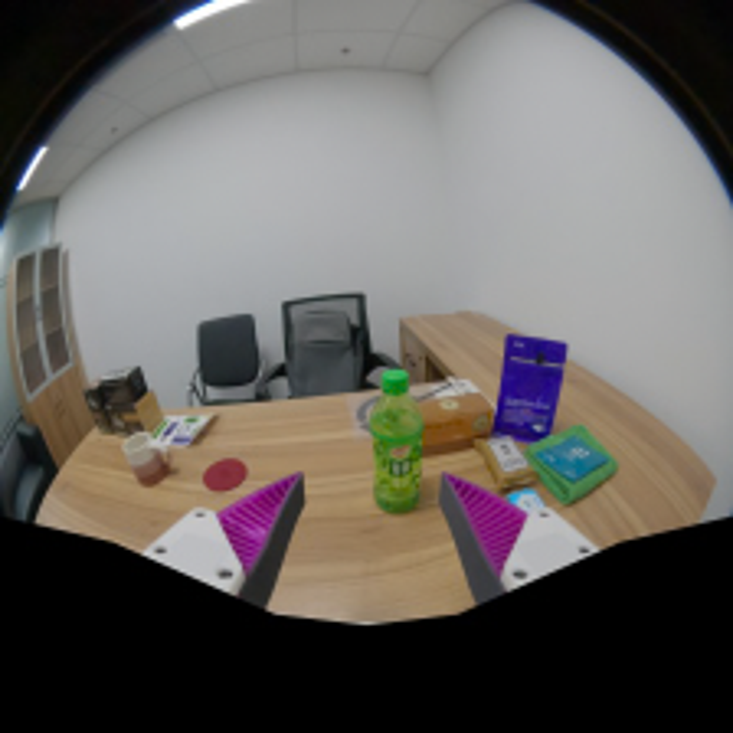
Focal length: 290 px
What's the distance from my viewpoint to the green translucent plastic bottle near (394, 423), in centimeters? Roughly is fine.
Around 31 cm.

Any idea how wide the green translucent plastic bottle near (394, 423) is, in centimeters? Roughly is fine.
Somewhere near 5 cm.

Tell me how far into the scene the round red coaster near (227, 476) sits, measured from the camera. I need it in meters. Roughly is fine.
The round red coaster near (227, 476) sits about 0.43 m away.

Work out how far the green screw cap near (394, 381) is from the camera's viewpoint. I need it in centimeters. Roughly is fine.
Roughly 30 cm.

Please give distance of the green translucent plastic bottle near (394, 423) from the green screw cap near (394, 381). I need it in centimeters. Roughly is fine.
The distance is about 5 cm.

